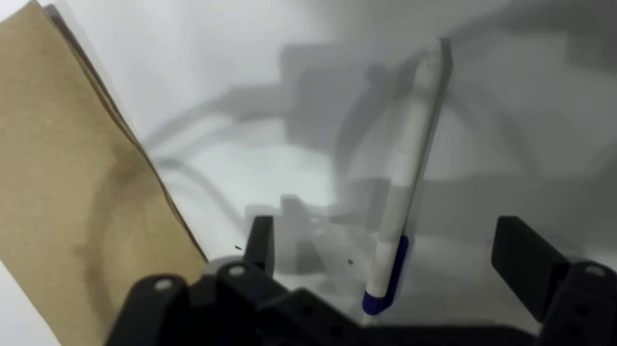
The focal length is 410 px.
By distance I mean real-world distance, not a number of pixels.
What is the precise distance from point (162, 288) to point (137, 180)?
0.101 meters

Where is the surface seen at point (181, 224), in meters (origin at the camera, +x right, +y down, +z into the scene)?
(-0.062, 0.025, 0.199)

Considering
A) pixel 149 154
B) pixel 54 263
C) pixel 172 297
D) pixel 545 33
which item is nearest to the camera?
pixel 172 297

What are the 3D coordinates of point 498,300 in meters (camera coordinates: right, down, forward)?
(0.097, 0.065, 0.208)

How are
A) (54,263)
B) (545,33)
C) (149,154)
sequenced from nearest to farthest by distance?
(545,33) < (149,154) < (54,263)

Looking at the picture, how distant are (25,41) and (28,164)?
2.24 inches

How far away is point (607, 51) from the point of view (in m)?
0.166

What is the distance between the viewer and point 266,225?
145 mm

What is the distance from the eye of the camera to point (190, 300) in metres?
0.109

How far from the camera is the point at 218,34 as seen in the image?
0.170 metres

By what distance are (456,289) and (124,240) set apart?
0.170 metres

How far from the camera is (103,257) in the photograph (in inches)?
8.16

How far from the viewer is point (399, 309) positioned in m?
0.212

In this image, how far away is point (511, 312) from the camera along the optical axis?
211 mm

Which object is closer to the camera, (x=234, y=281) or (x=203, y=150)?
(x=234, y=281)

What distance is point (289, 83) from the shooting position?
17.6 cm

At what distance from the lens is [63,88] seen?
0.587 ft

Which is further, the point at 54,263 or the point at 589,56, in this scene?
the point at 54,263

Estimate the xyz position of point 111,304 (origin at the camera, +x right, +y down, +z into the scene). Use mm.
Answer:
(-105, 70, 216)

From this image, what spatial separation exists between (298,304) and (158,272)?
0.457ft

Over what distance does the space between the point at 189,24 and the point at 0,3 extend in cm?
7.9

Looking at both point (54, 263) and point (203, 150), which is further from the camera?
point (54, 263)

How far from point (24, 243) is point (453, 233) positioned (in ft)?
0.707
